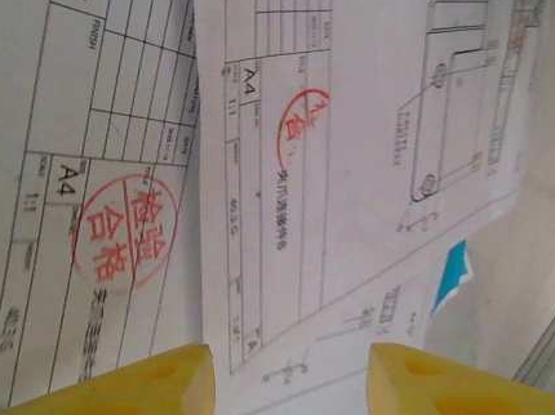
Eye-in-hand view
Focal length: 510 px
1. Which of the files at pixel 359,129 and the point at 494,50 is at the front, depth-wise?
files at pixel 359,129
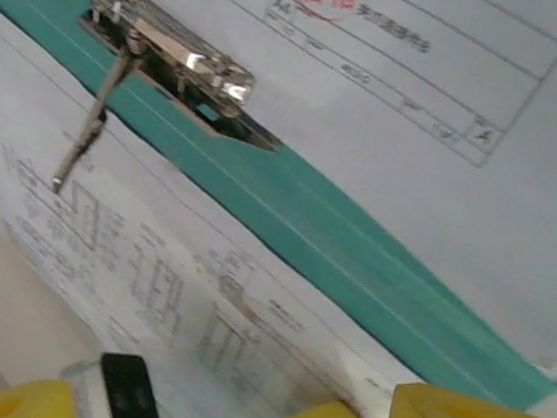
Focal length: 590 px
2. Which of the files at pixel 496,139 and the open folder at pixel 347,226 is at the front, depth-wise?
files
